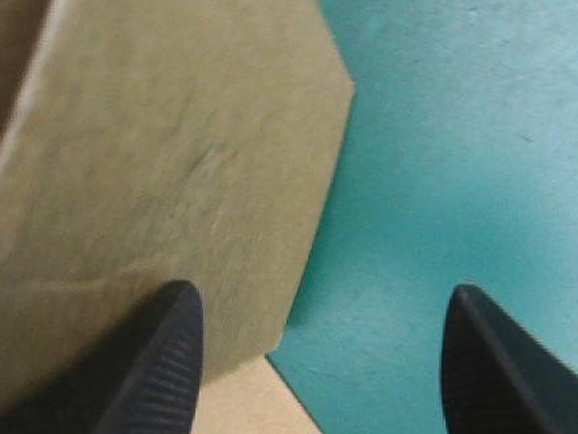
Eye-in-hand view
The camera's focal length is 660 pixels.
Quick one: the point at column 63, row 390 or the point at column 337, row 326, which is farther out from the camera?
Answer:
When the point at column 337, row 326 and the point at column 63, row 390 are compared by camera distance, the farther is the point at column 337, row 326.
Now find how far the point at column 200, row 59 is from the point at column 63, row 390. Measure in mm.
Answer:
The real-world distance between the point at column 63, row 390 and the point at column 200, row 59 is approximately 54 millimetres.
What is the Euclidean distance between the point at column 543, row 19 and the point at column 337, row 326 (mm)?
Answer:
The point at column 543, row 19 and the point at column 337, row 326 are 135 millimetres apart.
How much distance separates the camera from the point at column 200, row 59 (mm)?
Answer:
The camera sees the point at column 200, row 59 at a depth of 108 millimetres.
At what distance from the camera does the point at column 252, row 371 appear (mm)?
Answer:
From where the picture was taken, the point at column 252, row 371 is about 267 millimetres away.
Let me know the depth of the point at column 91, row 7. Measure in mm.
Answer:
The distance from the camera to the point at column 91, row 7 is 79 millimetres.
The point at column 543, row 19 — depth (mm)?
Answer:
The depth of the point at column 543, row 19 is 226 millimetres.
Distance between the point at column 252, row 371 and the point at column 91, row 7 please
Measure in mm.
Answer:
Going straight from the point at column 252, row 371 to the point at column 91, row 7 covers 206 millimetres.
